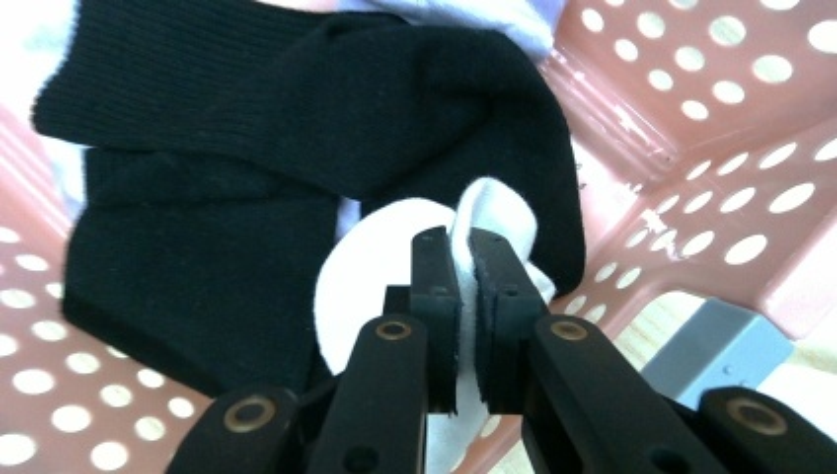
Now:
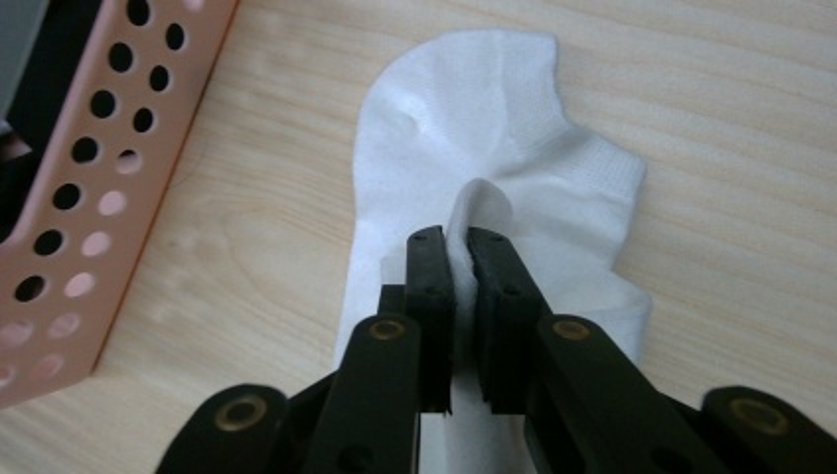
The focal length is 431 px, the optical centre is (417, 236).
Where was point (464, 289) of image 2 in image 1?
moved
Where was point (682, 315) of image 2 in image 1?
out of view
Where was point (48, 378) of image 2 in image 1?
out of view
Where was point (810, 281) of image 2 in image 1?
out of view
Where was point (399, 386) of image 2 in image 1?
on the gripper
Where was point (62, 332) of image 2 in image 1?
out of view
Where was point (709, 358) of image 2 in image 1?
out of view
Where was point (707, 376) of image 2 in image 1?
out of view
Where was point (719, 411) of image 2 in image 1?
on the gripper
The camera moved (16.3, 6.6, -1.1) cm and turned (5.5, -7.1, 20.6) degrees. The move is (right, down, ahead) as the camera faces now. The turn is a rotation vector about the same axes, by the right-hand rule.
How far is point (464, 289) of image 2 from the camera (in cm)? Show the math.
In image 1: it moved, so can't triangulate
Depth ≈ 8.9 cm
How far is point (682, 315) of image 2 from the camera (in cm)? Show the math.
In image 1: out of view, so can't triangulate
Depth ≈ 13.1 cm
